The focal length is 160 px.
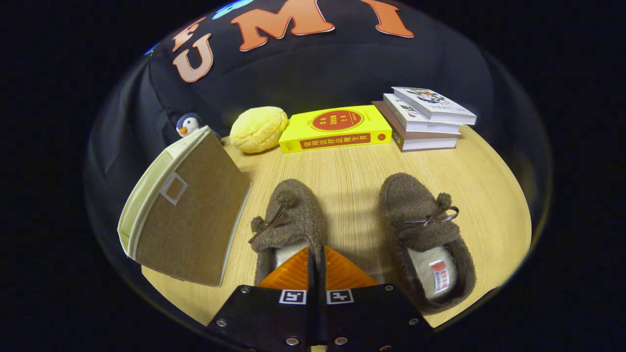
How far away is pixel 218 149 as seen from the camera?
0.23 metres

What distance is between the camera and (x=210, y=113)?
584mm

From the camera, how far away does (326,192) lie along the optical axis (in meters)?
0.27

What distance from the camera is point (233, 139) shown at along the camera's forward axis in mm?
350

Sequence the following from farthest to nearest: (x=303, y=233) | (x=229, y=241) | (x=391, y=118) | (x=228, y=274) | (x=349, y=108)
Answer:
1. (x=349, y=108)
2. (x=391, y=118)
3. (x=229, y=241)
4. (x=228, y=274)
5. (x=303, y=233)

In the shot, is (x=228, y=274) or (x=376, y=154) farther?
(x=376, y=154)

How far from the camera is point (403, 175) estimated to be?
7.48 inches

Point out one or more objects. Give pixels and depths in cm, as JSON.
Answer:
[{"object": "storage box", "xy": [188, 210], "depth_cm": 15.9}]

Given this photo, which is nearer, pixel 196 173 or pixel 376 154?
pixel 196 173

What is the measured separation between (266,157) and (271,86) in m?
0.36

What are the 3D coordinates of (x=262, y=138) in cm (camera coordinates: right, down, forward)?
(-12.9, -11.9, 35.3)

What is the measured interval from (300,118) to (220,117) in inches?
18.17

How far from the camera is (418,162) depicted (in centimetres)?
28.0

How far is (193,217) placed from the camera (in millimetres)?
166

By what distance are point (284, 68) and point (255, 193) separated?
506mm

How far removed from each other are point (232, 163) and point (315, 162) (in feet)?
0.55

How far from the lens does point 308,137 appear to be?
34.4cm

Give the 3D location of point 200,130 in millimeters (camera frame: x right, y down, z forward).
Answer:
(-198, -101, 204)
